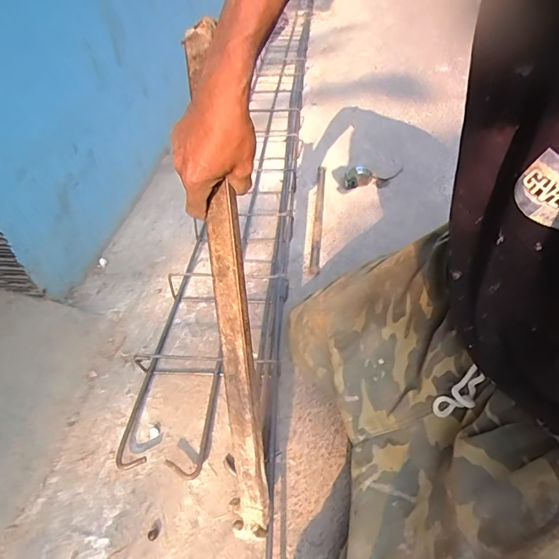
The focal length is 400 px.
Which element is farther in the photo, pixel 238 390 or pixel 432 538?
pixel 238 390

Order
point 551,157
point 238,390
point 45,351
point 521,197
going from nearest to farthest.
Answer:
point 551,157 < point 521,197 < point 238,390 < point 45,351

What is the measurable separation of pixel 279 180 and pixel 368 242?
46.4 cm

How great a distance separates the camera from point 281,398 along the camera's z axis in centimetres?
71.9

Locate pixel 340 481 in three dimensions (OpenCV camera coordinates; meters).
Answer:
(0.092, 0.304, 0.608)

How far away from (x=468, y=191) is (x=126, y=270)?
2.797ft

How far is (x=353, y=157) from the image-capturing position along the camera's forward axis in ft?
4.536

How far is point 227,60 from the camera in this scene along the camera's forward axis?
0.349 metres

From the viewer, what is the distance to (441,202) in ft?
3.703

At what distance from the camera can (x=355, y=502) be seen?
46.1 centimetres

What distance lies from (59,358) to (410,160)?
1.140 meters

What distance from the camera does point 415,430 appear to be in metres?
0.504

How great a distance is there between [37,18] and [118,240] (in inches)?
21.17

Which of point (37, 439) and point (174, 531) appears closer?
point (174, 531)

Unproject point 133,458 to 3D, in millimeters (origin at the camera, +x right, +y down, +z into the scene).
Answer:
(-230, 282, 635)

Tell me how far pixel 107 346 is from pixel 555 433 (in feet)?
2.380

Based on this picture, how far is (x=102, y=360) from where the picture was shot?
0.769 meters

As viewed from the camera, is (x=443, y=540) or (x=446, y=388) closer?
(x=443, y=540)

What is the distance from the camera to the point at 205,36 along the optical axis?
0.400 m

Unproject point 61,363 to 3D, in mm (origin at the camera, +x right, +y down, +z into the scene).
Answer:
(-402, 154, 743)

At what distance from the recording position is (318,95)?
1927 millimetres

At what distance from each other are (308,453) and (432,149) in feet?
3.567

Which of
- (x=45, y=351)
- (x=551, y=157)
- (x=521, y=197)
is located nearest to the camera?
(x=551, y=157)
